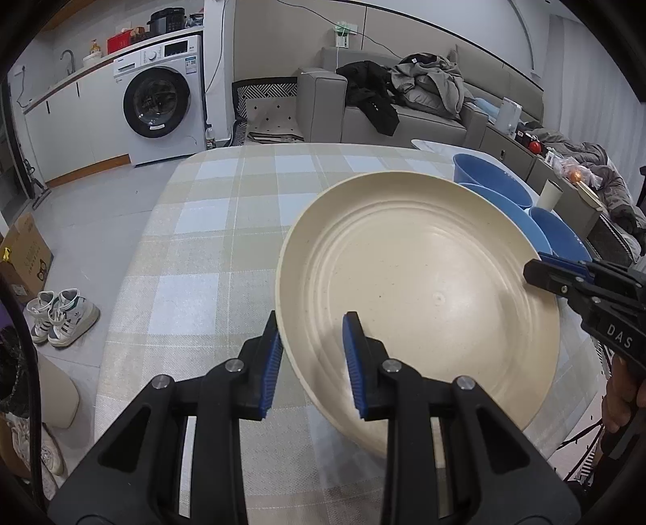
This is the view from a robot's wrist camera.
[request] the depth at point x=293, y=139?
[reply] 2.21 meters
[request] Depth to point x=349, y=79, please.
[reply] 1.44 meters
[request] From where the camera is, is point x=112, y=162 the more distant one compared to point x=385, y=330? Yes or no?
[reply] yes
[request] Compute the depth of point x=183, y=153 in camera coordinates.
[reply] 1.78 meters
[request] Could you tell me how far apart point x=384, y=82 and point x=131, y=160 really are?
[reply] 2.31 meters
